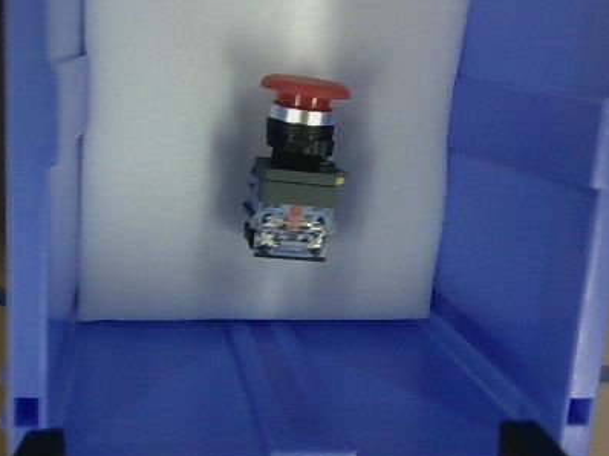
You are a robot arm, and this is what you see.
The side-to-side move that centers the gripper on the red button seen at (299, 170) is 1.9 centimetres right.
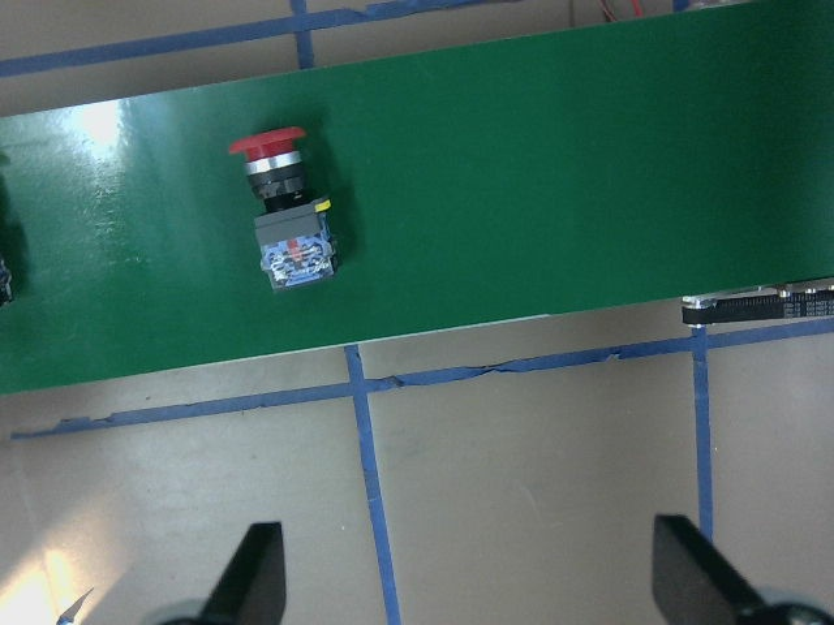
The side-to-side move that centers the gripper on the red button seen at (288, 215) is 8.1 centimetres left.
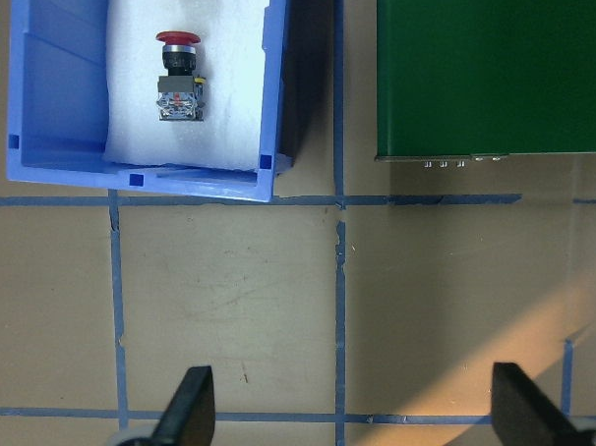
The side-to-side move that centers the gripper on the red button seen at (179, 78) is 13.4 centimetres left.
